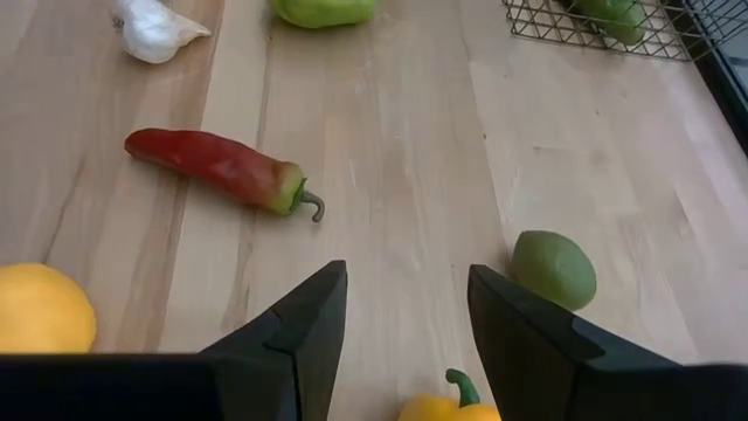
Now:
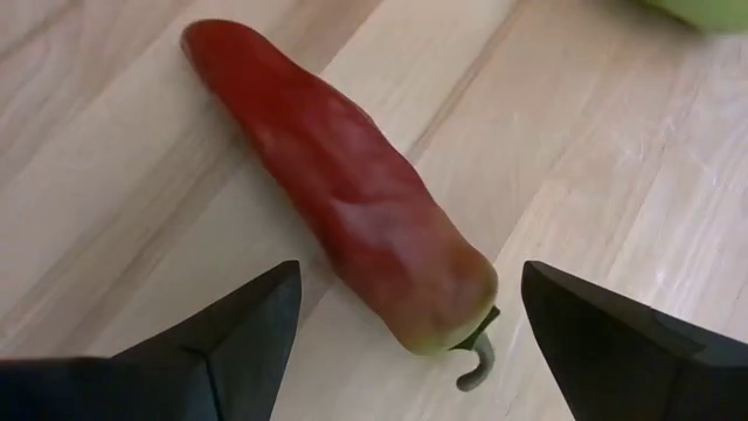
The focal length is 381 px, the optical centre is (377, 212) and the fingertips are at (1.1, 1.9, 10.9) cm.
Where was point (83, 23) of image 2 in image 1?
[90, 176]
